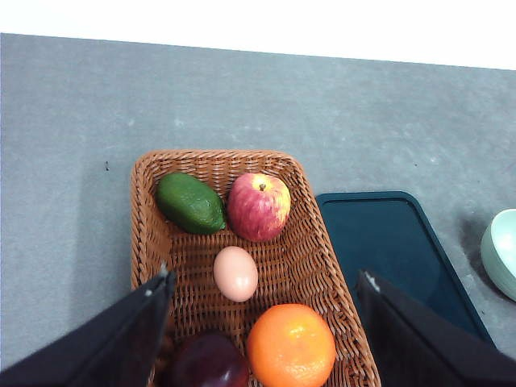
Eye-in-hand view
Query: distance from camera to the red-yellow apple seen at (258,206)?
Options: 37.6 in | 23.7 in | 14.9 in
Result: 14.9 in
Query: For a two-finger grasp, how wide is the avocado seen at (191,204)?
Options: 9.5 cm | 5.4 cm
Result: 5.4 cm
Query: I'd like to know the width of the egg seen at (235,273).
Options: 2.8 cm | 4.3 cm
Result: 4.3 cm
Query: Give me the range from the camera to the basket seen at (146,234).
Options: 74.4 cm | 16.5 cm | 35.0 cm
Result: 35.0 cm
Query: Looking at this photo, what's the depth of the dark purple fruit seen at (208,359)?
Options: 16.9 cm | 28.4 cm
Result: 28.4 cm
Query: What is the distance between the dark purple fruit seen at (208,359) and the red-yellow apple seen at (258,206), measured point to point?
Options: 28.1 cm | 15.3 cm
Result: 15.3 cm
